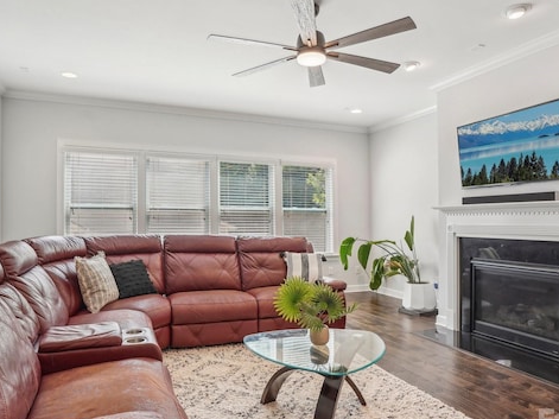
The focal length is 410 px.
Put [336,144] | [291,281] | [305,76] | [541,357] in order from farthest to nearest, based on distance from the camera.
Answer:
[336,144]
[305,76]
[541,357]
[291,281]

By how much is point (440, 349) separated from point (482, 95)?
2.51 meters

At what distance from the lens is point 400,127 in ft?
20.0

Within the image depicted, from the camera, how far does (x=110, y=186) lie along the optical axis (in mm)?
5318

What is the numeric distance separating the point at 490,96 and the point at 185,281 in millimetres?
3520

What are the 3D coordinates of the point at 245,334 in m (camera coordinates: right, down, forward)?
(-0.32, 1.16, 3.75)

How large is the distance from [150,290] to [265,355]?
1.91 metres

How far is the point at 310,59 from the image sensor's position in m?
2.88

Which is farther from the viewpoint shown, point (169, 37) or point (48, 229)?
point (48, 229)

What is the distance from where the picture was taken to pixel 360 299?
5.92 metres

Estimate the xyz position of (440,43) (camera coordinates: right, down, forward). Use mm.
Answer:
(1402, -1438, 3591)

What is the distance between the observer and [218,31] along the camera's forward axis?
3387 mm

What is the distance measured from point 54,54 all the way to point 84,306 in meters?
2.34

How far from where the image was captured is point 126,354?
81.4 inches

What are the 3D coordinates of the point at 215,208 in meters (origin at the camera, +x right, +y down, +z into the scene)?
(-0.91, -0.01, 5.83)

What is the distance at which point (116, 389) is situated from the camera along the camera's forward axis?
159cm

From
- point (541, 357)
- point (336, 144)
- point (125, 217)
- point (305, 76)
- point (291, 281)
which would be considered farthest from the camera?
point (336, 144)

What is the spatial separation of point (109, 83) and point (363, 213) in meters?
4.19

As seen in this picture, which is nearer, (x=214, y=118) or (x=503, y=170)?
(x=503, y=170)

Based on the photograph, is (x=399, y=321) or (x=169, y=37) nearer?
(x=169, y=37)

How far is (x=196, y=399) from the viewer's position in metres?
2.58

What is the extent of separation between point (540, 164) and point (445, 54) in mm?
1298

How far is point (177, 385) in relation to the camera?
281 cm
